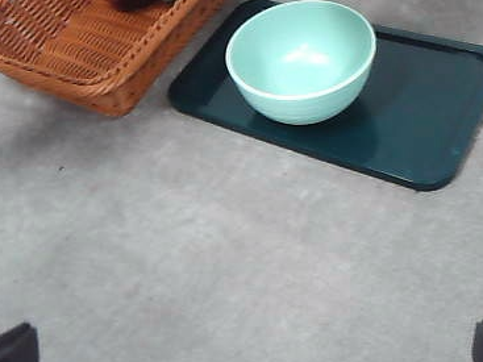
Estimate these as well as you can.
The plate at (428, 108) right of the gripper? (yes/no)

Yes

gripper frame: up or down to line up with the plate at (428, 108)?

Down

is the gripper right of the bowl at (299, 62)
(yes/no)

No

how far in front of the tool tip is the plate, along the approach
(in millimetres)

379 mm

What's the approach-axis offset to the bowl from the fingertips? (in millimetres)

429 mm

